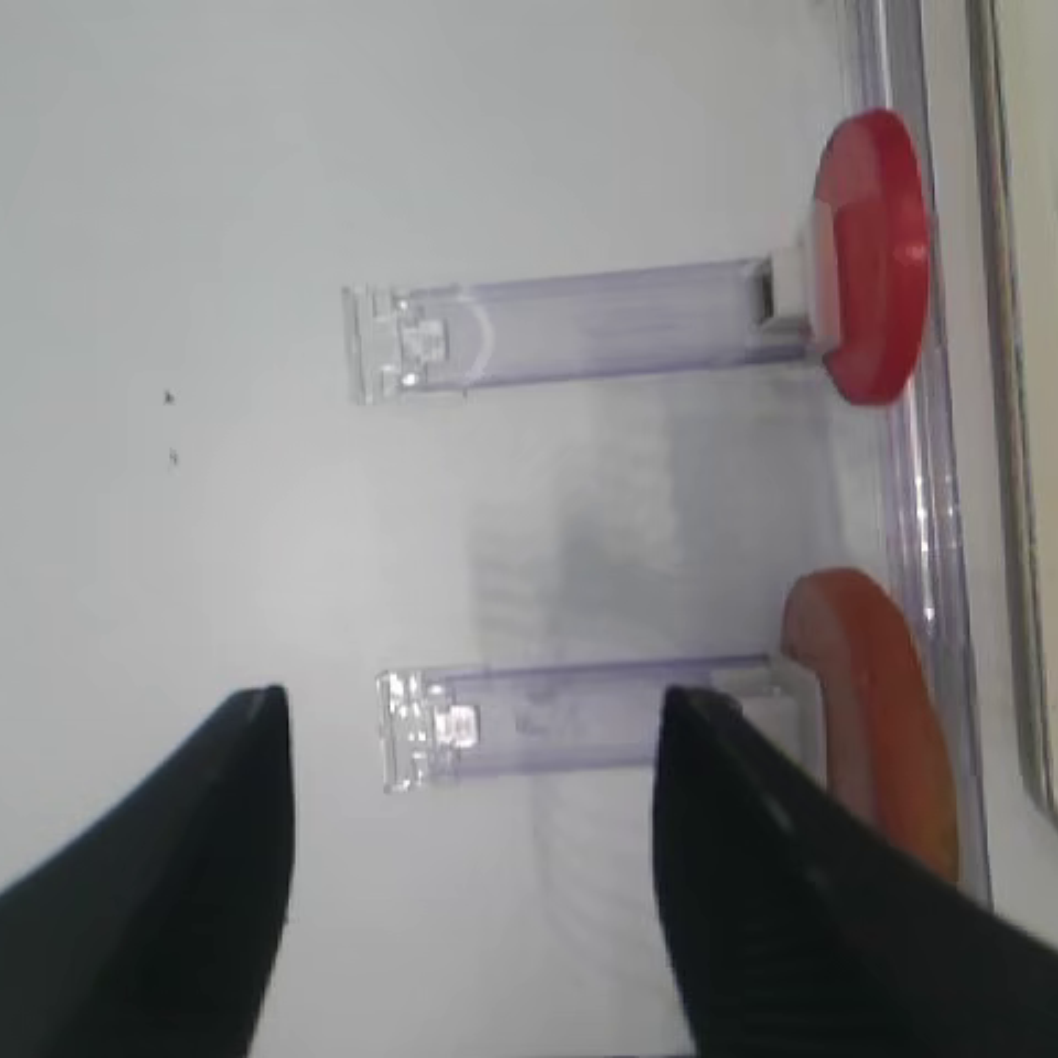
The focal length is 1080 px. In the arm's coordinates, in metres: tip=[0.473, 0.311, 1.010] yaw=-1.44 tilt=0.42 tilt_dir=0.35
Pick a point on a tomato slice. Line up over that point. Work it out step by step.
Tomato slice: at (871, 252)
Going straight down, the gripper lands at: (531, 592)
Error right in the picture ≈ 0.090 m
Error up in the picture ≈ 0.093 m
Picture right, in the arm's axes = (cos(yaw), sin(yaw)) = (cos(-1.44), sin(-1.44)) = (0.130, -0.991)
Picture up, in the arm's axes = (-sin(yaw), cos(yaw)) = (0.991, 0.130)
Move = error right × picture right + error up × picture up = 0.090 × (0.130, -0.991) + 0.093 × (0.991, 0.130) = (0.104, -0.077) m
New position = tip + move = (0.473, 0.311) + (0.104, -0.077) = (0.577, 0.234) m
Distance to move = √(0.104² + (-0.077)²) = 0.129 m
Lined up to begin with (within 0.02 m)? 0.129 ≥ 0.02, so no
